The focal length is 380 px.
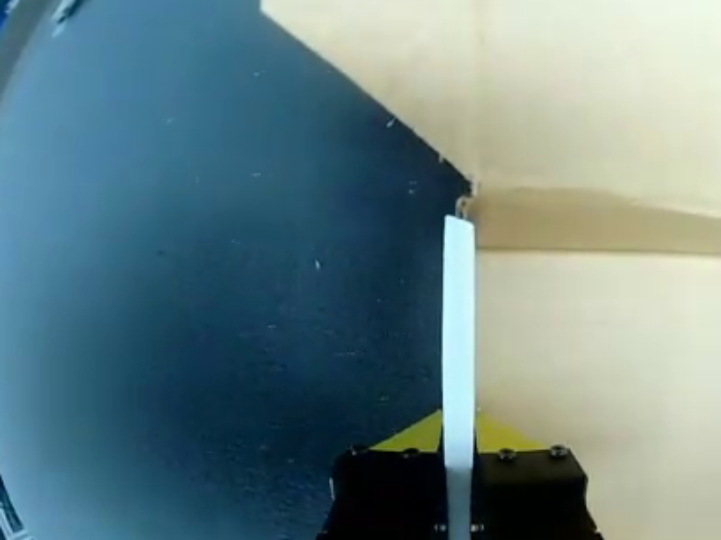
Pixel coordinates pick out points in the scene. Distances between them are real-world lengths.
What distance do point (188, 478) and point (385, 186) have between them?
14.5cm

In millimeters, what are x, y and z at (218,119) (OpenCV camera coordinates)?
(-64, -63, 145)

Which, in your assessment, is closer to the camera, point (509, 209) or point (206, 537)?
point (509, 209)

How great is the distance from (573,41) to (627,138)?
4.4cm

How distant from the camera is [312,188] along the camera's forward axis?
0.417 feet

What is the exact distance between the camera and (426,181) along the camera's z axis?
0.116 m

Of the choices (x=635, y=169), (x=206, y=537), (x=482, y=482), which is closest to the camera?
(x=482, y=482)

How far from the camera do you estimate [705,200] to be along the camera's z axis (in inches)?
3.32

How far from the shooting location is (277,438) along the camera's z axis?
0.401ft

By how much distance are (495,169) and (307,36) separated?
3.99 inches

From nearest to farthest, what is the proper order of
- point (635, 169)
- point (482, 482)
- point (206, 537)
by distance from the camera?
point (482, 482)
point (635, 169)
point (206, 537)

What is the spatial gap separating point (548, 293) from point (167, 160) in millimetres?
165

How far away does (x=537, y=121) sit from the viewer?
0.101 meters

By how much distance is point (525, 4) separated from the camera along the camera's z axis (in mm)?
107

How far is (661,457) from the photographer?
0.279 feet

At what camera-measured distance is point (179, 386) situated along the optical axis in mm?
136

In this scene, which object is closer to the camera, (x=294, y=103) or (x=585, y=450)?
(x=585, y=450)

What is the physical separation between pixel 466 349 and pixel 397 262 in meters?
0.043

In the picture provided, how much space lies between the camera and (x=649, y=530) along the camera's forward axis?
81mm

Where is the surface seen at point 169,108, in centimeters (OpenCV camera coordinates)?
(-10.0, -7.8, 15.6)

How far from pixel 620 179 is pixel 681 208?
26mm

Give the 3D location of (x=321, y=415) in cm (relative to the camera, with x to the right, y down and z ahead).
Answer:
(-1.5, 4.8, 11.8)
